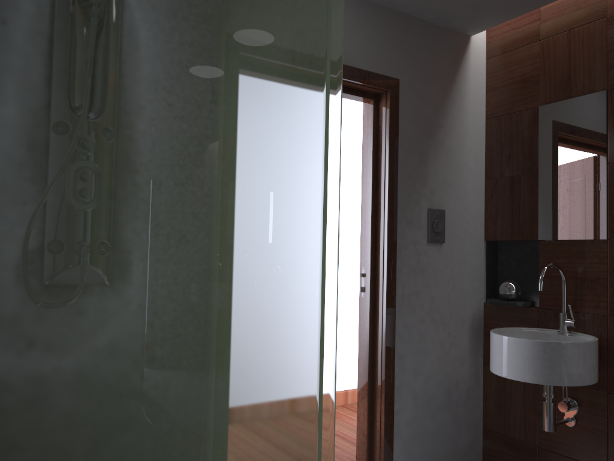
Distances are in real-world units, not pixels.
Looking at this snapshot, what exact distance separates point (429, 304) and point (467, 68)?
1.22 metres

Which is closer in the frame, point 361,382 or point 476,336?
point 361,382

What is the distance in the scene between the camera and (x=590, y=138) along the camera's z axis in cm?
231

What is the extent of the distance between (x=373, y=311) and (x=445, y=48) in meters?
1.34

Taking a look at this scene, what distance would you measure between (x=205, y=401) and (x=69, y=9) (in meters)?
0.82

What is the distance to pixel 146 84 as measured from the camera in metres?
1.08

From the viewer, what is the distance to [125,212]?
1050mm

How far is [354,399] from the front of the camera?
13.9ft

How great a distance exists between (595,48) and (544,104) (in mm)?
308

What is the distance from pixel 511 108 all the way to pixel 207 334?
2.13 metres

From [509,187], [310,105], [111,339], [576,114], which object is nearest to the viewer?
[111,339]

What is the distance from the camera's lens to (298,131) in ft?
4.18

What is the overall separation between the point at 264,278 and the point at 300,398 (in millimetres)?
302

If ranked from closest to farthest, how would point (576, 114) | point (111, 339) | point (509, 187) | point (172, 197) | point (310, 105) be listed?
1. point (111, 339)
2. point (172, 197)
3. point (310, 105)
4. point (576, 114)
5. point (509, 187)

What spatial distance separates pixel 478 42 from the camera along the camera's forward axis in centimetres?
278

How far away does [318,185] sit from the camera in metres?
1.30

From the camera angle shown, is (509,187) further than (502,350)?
Yes

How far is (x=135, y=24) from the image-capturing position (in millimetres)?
1070

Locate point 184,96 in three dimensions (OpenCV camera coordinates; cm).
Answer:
(-26, -28, 112)

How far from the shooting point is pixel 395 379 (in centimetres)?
241

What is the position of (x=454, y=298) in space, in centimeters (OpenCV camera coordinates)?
(73, 34, 263)

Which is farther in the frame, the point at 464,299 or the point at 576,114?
the point at 464,299

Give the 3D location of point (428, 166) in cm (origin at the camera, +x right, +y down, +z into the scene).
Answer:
(58, -31, 256)
